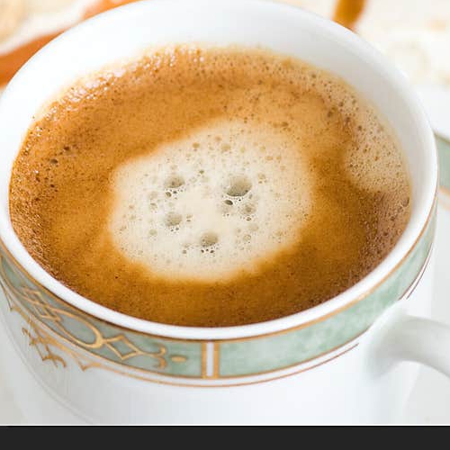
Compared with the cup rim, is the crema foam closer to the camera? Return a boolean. False
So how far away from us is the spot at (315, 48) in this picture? 218mm.
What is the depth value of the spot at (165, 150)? I'd say 217mm.
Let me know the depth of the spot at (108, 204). The depth is 211mm.
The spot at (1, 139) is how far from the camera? It's about 209mm away.
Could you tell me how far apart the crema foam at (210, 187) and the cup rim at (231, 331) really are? Estimated: 33mm.
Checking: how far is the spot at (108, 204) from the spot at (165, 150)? My estimate is 13mm.
